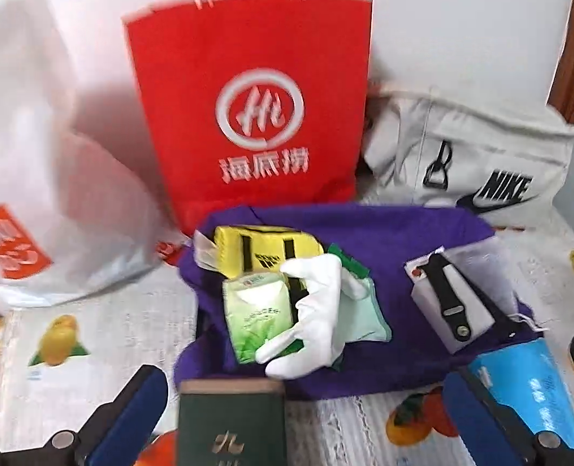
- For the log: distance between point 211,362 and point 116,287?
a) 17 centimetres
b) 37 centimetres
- a
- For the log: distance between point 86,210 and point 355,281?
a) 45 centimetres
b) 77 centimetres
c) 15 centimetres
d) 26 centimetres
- d
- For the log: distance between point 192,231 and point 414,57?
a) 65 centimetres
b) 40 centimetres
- b
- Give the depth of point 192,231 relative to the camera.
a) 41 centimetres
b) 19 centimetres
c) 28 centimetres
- a
